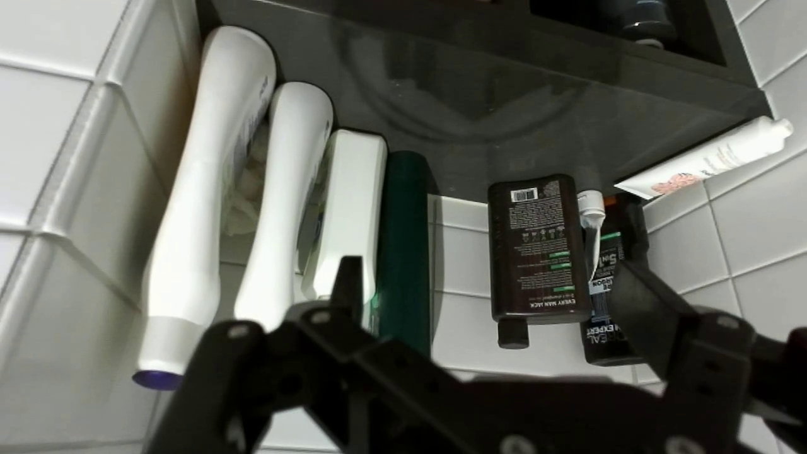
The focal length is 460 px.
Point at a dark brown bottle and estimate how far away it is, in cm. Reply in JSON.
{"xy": [535, 258], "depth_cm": 41.9}
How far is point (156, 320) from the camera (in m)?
0.231
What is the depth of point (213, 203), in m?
0.251
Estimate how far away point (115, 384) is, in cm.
25.9
